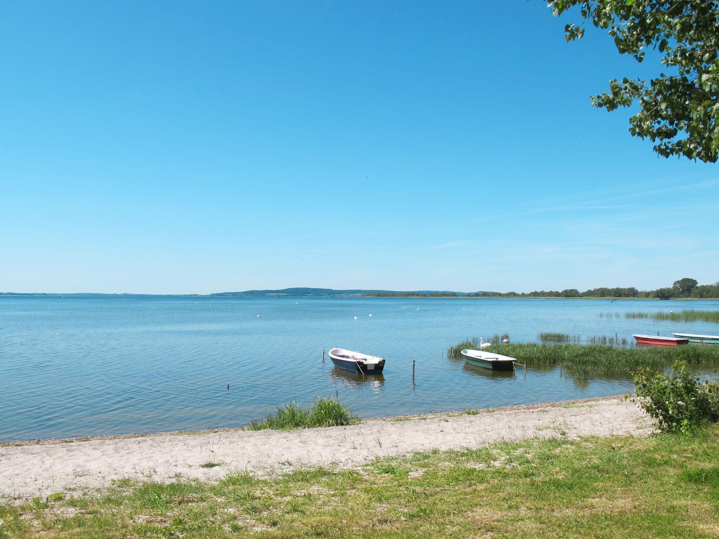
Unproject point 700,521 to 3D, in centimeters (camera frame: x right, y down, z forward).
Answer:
(395, 292, 586)

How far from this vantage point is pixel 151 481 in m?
9.53

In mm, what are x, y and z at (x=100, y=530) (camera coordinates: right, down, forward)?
(-3343, 3372, 6627)

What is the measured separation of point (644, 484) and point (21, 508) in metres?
9.35

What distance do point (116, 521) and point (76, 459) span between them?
19.4ft

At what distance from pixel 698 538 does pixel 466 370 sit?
27.3m

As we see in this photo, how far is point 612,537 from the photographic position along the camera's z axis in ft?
18.2

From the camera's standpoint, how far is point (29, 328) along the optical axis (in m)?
67.8

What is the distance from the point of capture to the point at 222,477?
9.60 metres

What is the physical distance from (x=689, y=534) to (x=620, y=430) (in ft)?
24.8

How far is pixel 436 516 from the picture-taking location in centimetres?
664

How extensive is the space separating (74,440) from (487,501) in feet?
45.1

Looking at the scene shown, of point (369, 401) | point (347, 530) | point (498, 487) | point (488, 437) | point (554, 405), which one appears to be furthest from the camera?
point (369, 401)

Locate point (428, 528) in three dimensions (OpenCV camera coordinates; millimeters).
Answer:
(845, 3153, 6178)

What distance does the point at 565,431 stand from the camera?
42.2ft

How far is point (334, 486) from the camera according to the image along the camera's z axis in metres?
8.56

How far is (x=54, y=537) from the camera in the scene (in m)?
6.41

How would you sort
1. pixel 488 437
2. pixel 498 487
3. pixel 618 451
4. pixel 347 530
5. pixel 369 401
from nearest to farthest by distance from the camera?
pixel 347 530 → pixel 498 487 → pixel 618 451 → pixel 488 437 → pixel 369 401

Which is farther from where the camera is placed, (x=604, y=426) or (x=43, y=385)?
(x=43, y=385)

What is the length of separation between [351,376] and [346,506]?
76.8 ft

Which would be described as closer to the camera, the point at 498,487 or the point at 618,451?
the point at 498,487

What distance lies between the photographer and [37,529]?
22.3 ft
